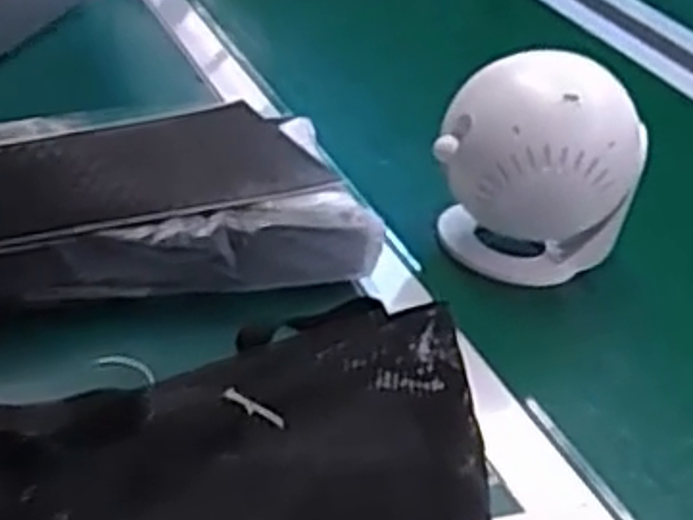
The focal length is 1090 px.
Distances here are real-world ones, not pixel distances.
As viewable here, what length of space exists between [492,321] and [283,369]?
0.958 ft

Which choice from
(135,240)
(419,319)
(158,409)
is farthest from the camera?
(135,240)

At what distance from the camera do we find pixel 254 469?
17.20 inches

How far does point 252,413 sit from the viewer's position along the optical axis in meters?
0.44

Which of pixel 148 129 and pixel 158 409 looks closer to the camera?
pixel 158 409

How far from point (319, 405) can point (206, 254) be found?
16.3 centimetres

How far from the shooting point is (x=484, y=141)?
673 mm

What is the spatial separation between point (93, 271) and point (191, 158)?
127mm

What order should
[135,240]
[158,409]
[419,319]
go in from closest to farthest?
1. [158,409]
2. [419,319]
3. [135,240]

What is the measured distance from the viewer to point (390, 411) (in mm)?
475

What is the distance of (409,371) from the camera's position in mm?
492

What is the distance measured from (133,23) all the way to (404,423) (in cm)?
62.6

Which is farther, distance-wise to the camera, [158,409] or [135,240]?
[135,240]

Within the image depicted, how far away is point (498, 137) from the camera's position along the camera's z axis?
2.189ft

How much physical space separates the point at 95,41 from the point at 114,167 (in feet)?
1.09

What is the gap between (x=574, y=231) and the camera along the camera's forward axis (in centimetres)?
69.6

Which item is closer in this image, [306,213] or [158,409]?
[158,409]

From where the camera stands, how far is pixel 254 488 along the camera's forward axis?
435 millimetres

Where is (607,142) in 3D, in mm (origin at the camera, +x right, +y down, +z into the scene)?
(150, -68, 665)

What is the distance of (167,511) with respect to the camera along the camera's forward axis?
41.3 cm

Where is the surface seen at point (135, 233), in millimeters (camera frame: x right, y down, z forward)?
(-113, -14, 577)

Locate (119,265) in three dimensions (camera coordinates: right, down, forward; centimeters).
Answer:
(-12.2, 0.3, 57.9)

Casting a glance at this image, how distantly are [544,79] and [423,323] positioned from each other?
8.47 inches
